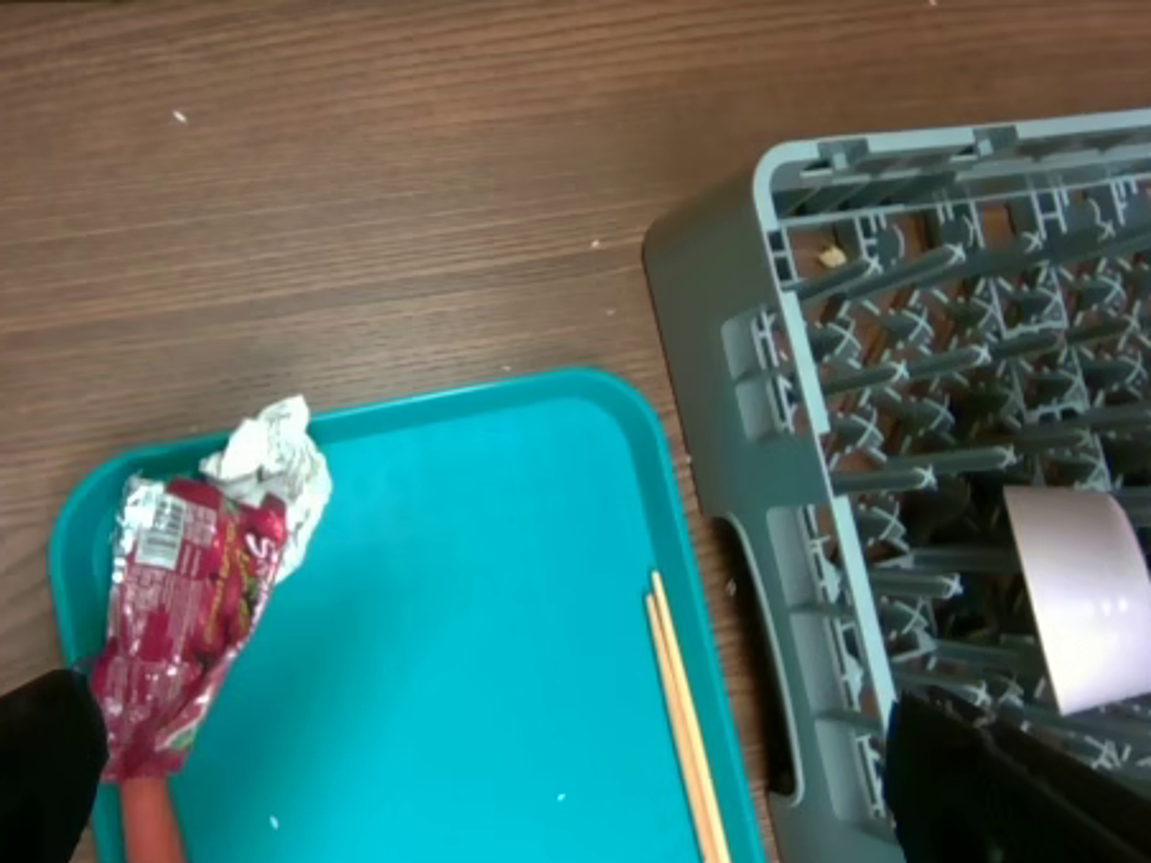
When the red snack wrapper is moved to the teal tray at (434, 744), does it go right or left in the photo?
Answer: Right.
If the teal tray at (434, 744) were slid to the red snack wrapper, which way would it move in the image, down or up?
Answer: Up.
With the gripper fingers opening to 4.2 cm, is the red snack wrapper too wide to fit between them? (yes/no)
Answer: Yes.
